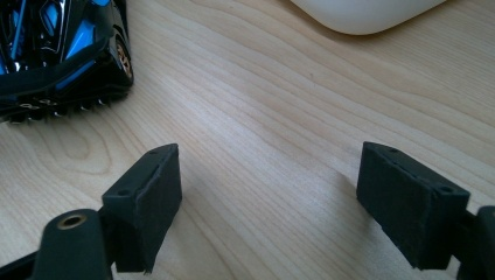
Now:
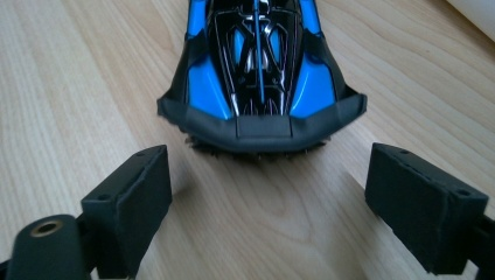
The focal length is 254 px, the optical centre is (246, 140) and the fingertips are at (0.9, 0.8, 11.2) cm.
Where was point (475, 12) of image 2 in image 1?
out of view
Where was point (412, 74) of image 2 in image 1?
[215, 26]
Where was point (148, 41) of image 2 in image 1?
out of view
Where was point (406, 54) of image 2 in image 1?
[212, 12]
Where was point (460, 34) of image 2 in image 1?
out of view
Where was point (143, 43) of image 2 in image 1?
out of view
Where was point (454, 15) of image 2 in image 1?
out of view
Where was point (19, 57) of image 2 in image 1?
out of view
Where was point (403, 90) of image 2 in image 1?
[206, 41]
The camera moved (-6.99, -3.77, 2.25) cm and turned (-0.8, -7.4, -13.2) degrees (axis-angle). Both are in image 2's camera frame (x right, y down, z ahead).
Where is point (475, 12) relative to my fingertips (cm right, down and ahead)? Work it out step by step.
Same point in image 1: out of view, so can't triangulate
Depth ≈ 14.3 cm
Right of the camera = (x − centre x) × depth / focal length = (475 − 246) × 14.3 / 254 = 12.9 cm
Down from the camera = (y − centre y) × depth / focal length = (12 − 140) × 14.3 / 254 = -7.2 cm
From the fingertips = (right, down, depth) − fingertips = (12.9, -7.2, 14.3) − (0.9, 0.8, 11.2) = (12.0, -8.0, 3.1) cm
Between the fingers? no
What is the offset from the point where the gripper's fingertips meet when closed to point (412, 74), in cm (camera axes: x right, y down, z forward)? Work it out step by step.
Same point in image 1: (215, 26)
Lens distortion: small
With the camera's turn undone = (215, 26) rotated by (0.8, 7.4, 13.2) degrees = (275, 21)
Shift in x = 275 − 412 = -137 px
Pixels from centre = 275 − 246 = 29 px
Depth = (focal length × move right − pixels from centre × move ahead) / shift = (254 × (-6.99) − 29 × 2.25) / (-137) = (-1775.46 − 65.25) / (-137) = -1840.71 / (-137) = 13.4 cm
Right of the camera = (x − centre x) × depth / focal length = (412 − 246) × 13.4 / 254 = 8.8 cm
Down from the camera = (y − centre y) × depth / focal length = (74 − 140) × 13.4 / 254 = -3.5 cm
From the fingertips = (right, down, depth) − fingertips = (8.8, -3.5, 13.4) − (0.9, 0.8, 11.2) = (7.9, -4.3, 2.2) cm
Between the fingers? no
